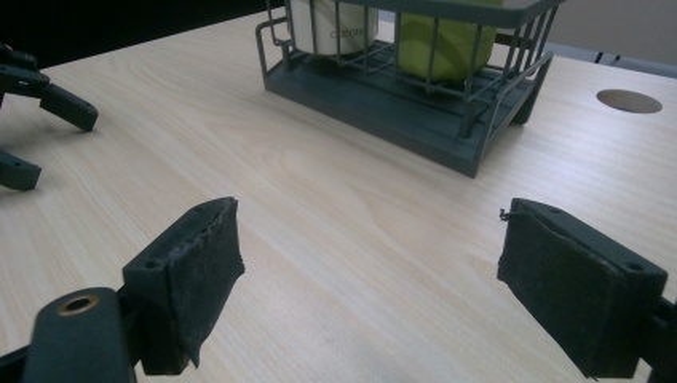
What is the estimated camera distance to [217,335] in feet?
0.518

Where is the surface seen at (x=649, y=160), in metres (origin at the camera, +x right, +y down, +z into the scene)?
(0.220, -0.022, 0.244)

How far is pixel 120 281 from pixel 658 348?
213 mm

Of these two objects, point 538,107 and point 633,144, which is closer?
point 633,144

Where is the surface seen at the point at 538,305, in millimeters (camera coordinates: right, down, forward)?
(48, 27, 83)

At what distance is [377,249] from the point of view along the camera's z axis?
0.192 metres

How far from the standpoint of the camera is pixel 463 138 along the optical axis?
0.241 m

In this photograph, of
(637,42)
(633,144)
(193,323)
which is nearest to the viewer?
(193,323)

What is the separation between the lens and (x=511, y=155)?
25.4cm

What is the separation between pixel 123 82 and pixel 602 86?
0.502 m

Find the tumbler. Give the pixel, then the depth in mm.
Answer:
[332,24], 272 mm

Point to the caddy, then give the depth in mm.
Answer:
(415,102), 271 mm

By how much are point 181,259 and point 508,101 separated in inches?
9.86

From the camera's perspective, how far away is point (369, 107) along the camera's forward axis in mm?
282

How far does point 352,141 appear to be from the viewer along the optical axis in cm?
27.7

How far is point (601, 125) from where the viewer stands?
0.281m

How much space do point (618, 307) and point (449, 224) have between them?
0.142 metres

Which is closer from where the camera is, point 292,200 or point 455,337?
point 455,337

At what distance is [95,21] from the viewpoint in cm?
63.1
